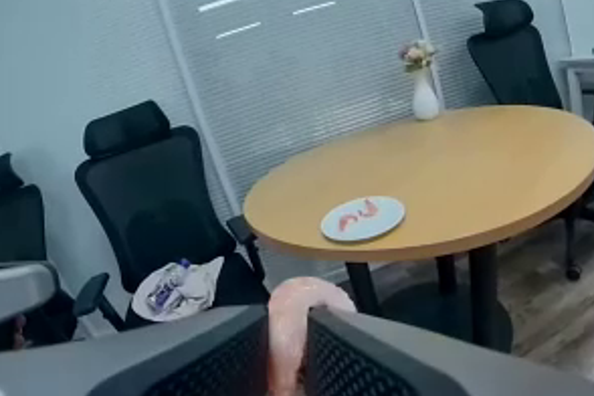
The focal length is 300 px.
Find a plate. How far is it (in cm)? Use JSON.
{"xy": [364, 217], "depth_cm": 53.2}
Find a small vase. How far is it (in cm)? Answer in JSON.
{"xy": [421, 83], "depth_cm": 110.0}
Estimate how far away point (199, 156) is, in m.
1.208
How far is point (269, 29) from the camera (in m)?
1.225
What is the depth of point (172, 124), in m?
1.249
